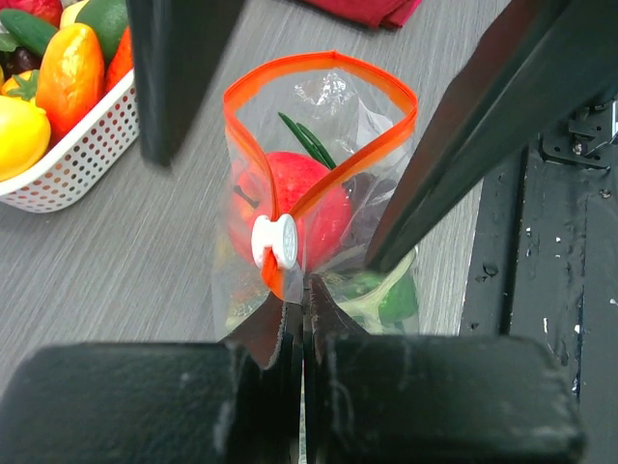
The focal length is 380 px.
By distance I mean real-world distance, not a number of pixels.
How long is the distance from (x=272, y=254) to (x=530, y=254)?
1.136ft

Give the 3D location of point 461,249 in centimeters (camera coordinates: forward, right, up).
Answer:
(37.3, 14.9, -1.5)

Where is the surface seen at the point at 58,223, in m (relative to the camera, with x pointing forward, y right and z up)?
(0.404, -0.270, 0.011)

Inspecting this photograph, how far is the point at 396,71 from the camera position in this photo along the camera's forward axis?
1.540 ft

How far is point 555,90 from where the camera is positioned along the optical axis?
6.3cm

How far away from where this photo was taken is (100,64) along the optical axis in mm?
351

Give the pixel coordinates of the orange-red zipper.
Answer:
(327, 63)

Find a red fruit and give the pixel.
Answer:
(326, 218)

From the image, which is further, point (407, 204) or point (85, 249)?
point (85, 249)

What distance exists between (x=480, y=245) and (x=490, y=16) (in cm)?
33.6

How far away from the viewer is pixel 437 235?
380 mm

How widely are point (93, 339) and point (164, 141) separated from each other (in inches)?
12.95

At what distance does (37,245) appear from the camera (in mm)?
395

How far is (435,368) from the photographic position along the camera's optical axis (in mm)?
33

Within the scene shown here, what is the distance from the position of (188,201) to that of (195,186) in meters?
0.020

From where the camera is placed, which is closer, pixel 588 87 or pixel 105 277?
pixel 588 87

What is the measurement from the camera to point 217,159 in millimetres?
428

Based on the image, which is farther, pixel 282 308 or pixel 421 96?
pixel 421 96

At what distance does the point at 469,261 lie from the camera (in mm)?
368
